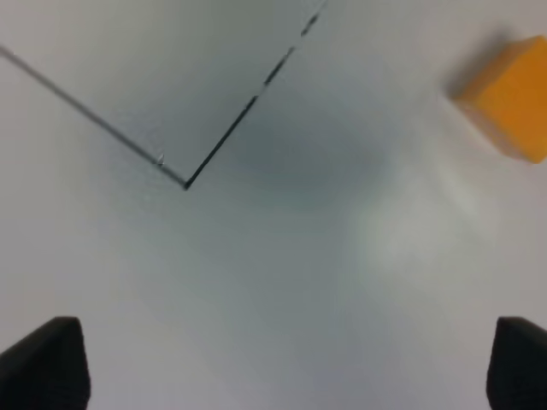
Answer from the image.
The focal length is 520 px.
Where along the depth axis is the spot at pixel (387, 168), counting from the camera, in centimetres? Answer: Approximately 22.4 centimetres.
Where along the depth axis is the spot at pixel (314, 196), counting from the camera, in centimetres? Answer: Approximately 22.8 centimetres.
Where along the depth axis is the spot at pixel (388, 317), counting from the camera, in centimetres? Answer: Approximately 23.5 centimetres.
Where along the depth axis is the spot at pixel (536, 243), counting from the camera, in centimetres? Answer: Approximately 22.7 centimetres.
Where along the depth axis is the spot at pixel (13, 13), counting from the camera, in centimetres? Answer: Approximately 22.9 centimetres.
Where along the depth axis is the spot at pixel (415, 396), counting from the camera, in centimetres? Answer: Approximately 24.1 centimetres.
